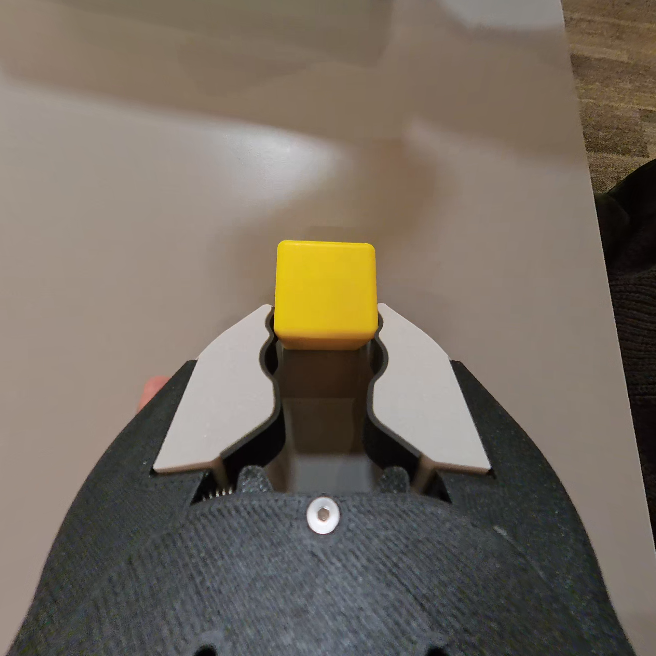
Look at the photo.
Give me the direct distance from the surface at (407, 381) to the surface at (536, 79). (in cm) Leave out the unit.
26.1
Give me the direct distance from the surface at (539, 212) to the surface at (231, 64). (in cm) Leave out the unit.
22.4
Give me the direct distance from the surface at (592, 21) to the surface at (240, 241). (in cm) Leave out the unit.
216.7
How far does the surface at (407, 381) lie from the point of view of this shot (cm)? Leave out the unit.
8.4
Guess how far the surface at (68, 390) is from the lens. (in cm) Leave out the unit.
13.4
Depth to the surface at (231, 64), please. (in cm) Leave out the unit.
18.3
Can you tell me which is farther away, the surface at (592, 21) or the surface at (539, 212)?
surface at (592, 21)
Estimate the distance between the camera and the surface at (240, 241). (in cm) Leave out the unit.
15.8
